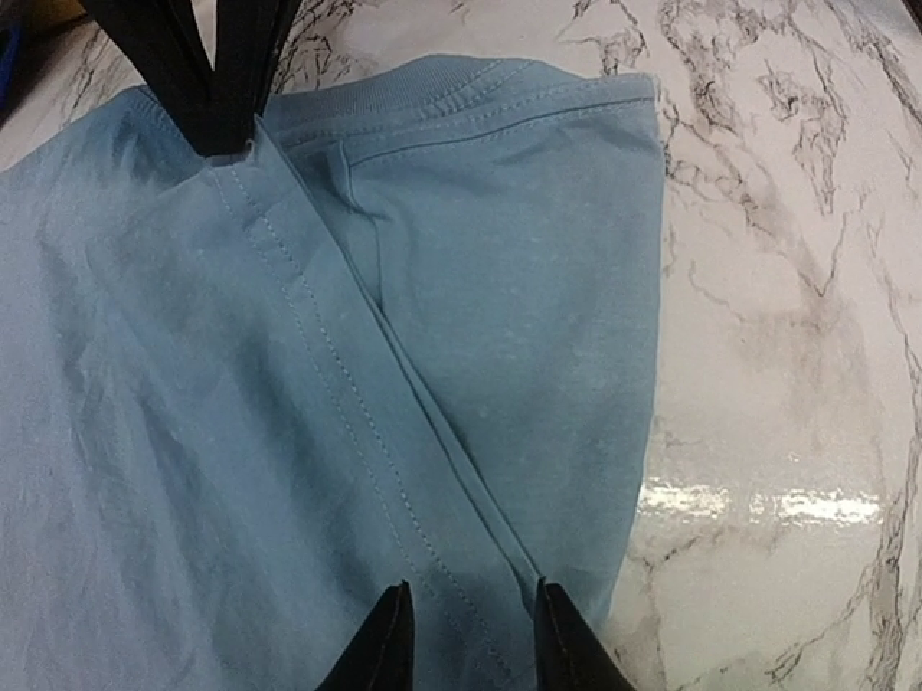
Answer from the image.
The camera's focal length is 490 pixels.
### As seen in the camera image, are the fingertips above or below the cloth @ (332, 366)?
In the camera image, the fingertips are below the cloth @ (332, 366).

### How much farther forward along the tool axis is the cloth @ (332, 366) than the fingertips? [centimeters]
Looks like 4.9 centimeters.

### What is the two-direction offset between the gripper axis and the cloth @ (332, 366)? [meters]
The gripper should go 0.037 meters left and 0.033 meters up.

